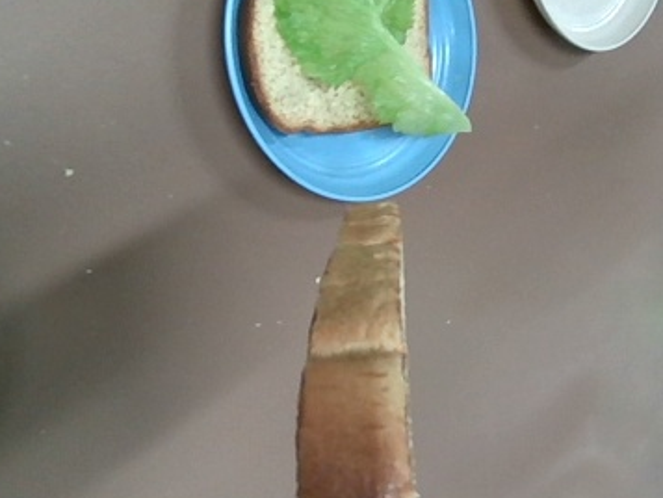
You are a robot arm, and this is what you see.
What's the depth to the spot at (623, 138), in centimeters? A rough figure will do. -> approximately 69 cm
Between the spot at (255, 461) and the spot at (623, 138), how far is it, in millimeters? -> approximately 464 mm
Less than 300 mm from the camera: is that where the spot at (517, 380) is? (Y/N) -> N
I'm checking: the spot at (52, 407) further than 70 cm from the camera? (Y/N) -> N
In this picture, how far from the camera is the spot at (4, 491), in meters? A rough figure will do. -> approximately 0.42 m
